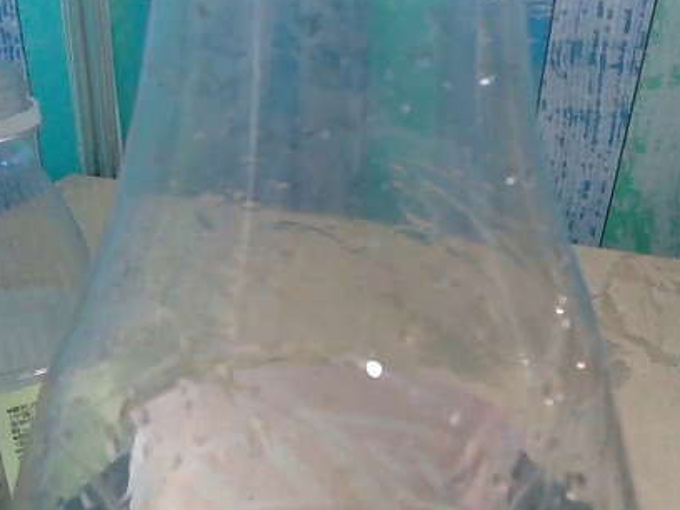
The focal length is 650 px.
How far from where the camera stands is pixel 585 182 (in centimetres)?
63.2

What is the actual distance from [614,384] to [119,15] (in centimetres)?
60.6

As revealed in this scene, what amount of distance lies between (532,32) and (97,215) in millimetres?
434

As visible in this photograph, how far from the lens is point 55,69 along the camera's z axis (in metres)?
0.680

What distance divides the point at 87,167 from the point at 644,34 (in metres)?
0.591

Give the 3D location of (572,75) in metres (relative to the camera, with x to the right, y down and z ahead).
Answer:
(0.210, -0.162, 0.597)

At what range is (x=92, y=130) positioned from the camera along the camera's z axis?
733 millimetres

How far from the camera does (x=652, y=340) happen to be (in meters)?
0.448

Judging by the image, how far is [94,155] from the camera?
2.442ft

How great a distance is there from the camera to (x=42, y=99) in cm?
66.7

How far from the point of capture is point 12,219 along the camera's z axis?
0.171 meters

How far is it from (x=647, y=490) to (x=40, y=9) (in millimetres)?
668

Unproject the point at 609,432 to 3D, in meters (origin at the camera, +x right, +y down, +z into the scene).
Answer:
(0.146, 0.096, 0.355)

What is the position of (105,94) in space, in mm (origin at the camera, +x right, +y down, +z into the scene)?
(-262, -180, 720)

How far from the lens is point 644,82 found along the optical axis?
584 mm

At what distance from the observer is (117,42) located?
709 millimetres

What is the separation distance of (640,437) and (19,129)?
33.7 cm
